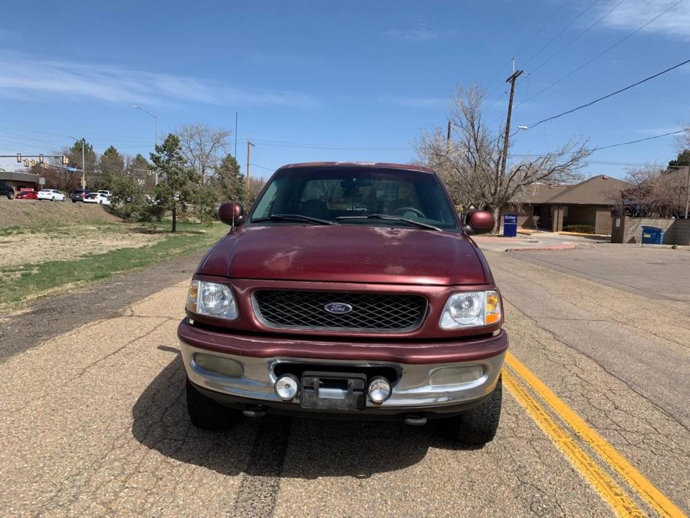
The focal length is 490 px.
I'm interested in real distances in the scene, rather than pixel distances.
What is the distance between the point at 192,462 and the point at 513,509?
181 cm

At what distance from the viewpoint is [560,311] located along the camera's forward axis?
7.75 meters

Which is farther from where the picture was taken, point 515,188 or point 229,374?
point 515,188

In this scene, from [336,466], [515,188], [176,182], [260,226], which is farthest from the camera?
[515,188]

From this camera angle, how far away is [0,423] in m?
3.30

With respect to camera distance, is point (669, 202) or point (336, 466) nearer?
point (336, 466)

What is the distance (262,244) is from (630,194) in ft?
145

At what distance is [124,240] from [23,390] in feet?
70.0

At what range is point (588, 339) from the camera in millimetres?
6012

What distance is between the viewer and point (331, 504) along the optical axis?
2.51 metres

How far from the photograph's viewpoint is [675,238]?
29.0 meters

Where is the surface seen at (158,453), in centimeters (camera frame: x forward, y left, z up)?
(297, 114, -118)

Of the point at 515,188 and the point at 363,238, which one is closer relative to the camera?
the point at 363,238

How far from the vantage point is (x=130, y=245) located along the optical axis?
2044 centimetres

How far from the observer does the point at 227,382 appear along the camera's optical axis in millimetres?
2572

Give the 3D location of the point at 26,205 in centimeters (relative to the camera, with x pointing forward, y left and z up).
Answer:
(3136, 2052, 344)

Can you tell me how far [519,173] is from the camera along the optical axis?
3491 centimetres

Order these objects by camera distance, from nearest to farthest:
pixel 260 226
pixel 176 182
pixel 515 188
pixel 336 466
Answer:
pixel 336 466 < pixel 260 226 < pixel 176 182 < pixel 515 188

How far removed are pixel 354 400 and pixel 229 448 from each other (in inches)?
43.0

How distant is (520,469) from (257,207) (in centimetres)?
271

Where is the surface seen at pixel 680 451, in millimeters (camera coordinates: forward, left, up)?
(3170, -2183, -1253)

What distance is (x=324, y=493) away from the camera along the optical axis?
2.61m

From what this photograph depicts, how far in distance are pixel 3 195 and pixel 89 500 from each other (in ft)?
177
